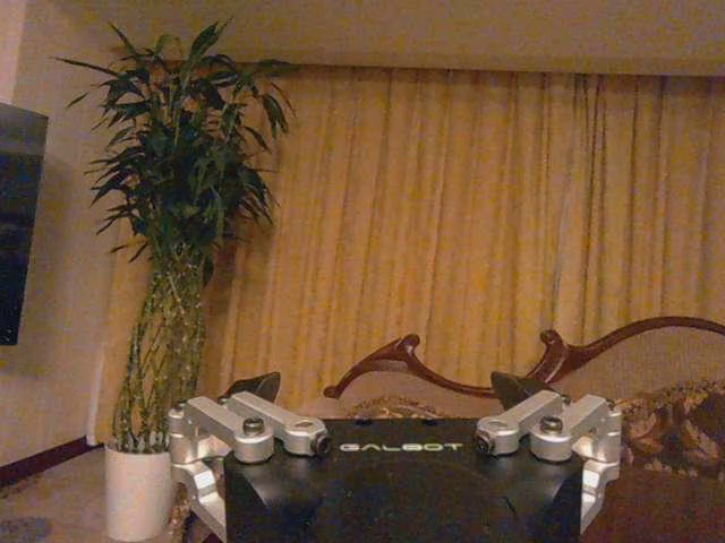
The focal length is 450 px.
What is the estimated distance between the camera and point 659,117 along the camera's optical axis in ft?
7.649

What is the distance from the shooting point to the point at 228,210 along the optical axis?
2068 millimetres

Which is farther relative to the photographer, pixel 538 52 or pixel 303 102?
pixel 303 102

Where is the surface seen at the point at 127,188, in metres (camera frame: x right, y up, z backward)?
(-1.009, 0.378, -1.890)

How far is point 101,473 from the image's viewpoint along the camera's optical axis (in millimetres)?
2161

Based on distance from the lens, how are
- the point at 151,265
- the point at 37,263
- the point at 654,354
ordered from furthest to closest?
the point at 151,265
the point at 37,263
the point at 654,354

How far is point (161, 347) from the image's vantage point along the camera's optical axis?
193.4cm

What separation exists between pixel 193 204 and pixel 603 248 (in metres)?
2.000

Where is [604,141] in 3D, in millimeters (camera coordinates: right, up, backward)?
(1278, 720, -2360)

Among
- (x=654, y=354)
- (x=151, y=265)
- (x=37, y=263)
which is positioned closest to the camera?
(x=654, y=354)

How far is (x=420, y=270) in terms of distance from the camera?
2.420 meters

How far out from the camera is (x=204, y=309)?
249.2cm

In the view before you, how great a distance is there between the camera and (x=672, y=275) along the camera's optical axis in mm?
2266

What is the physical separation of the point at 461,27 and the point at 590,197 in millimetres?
1084

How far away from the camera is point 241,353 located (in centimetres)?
250.9

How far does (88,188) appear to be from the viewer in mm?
2392

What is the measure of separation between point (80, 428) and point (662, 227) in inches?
131.64

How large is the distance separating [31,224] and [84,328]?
88.0 cm

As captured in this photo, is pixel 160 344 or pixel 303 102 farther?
pixel 303 102

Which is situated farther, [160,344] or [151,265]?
[151,265]

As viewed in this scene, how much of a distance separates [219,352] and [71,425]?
89.8 centimetres

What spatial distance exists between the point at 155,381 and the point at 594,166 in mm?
2404

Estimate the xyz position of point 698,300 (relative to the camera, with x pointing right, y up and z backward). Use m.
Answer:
(1.691, -0.119, -2.240)
